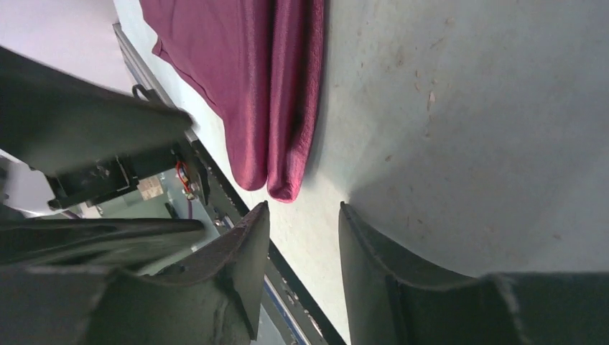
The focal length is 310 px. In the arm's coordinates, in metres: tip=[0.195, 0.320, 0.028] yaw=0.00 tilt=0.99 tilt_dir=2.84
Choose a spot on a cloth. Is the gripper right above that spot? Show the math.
Cloth: at (250, 42)
Spot straight below the gripper: (330, 195)
Offset right in the image ≈ -0.036 m
Offset up in the image ≈ 0.068 m
Image right, in the arm's axes = (cos(yaw), sin(yaw)) = (cos(0.00), sin(0.00)) = (1.000, 0.000)
Image up, in the arm's axes = (-sin(yaw), cos(yaw)) = (0.000, 1.000)
Move = offset right × image right + offset up × image up = -0.036 × (1.000, 0.000) + 0.068 × (0.000, 1.000) = (-0.036, 0.068) m
New position = tip + move = (0.195, 0.320) + (-0.036, 0.068) = (0.159, 0.388) m
Length of the move = √((-0.036)² + 0.068²) = 0.077 m
Lined up (within 0.02 m)? 0.077 ≥ 0.02, so no
